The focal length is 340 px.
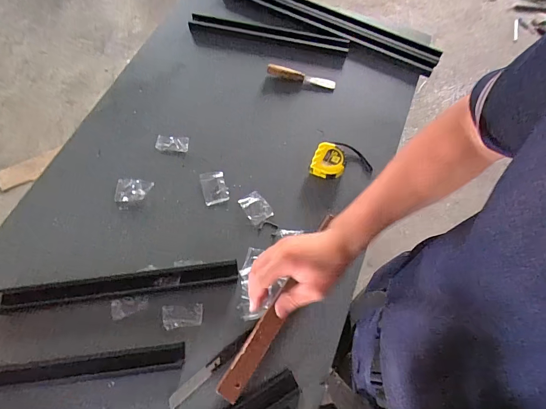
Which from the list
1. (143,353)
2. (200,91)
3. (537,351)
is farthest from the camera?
(200,91)

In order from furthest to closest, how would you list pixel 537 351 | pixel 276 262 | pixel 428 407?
pixel 276 262, pixel 428 407, pixel 537 351

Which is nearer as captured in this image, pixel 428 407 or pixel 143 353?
pixel 428 407

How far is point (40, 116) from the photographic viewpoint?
1.698 meters

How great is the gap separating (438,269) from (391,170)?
14.6 centimetres

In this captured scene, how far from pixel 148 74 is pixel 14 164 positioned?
125.0 cm

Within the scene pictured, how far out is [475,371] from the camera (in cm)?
24.4

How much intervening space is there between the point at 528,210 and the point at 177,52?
2.777 ft

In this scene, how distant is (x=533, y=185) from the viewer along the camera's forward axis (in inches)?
8.80

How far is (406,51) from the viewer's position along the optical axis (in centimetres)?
92.0

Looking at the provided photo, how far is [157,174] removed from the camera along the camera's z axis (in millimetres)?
700

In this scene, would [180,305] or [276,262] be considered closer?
[276,262]

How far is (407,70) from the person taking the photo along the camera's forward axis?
35.31 inches

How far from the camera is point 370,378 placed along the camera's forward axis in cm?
40.7

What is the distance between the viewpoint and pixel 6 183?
1519 mm

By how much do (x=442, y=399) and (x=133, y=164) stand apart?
655mm

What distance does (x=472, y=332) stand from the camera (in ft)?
0.805

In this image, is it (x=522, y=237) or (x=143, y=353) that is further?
(x=143, y=353)

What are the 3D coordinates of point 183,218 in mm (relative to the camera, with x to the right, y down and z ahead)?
(-176, 28, 668)

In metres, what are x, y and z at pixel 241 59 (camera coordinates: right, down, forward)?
(-0.086, -0.392, 0.921)

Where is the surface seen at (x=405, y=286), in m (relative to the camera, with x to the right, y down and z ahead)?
(0.149, 0.092, 0.383)

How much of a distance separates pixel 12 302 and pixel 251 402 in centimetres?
42.6

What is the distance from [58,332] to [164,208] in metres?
0.274
